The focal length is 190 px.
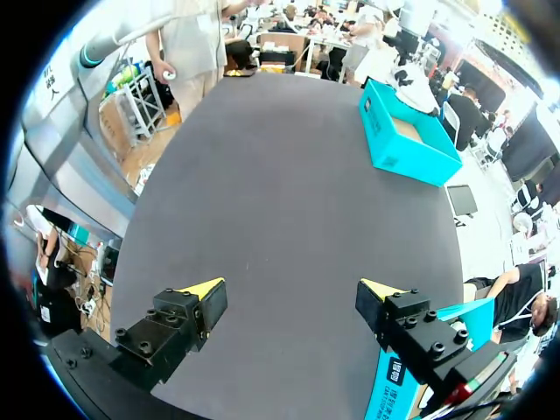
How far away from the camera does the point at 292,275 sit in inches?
13.59

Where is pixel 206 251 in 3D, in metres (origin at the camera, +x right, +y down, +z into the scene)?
(-0.179, 0.075, 0.345)

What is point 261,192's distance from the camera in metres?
0.416

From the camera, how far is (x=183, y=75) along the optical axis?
0.624 m

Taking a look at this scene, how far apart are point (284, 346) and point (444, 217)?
590 mm

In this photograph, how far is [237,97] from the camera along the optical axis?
59.4 centimetres

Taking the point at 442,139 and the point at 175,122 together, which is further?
the point at 175,122

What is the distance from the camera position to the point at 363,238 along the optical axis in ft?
1.289

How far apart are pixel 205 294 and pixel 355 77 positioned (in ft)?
5.524

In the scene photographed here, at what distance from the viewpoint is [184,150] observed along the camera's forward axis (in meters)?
0.453

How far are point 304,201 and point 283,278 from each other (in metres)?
0.177

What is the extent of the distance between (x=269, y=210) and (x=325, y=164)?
199mm

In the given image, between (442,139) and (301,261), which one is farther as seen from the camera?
(442,139)

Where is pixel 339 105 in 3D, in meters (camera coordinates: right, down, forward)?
(0.185, -0.440, 0.628)

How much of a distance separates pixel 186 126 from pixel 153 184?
24.4cm

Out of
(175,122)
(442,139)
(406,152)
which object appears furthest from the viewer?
(175,122)

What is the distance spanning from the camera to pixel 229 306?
1.001 feet

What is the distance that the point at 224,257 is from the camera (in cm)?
34.5

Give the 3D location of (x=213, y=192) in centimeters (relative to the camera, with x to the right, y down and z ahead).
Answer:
(-18.6, -5.5, 40.4)

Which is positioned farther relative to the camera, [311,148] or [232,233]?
[311,148]

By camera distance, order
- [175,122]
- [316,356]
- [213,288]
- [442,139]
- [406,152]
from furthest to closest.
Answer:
[175,122]
[442,139]
[406,152]
[316,356]
[213,288]

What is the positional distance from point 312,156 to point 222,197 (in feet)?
0.851

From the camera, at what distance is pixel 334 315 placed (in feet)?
1.039
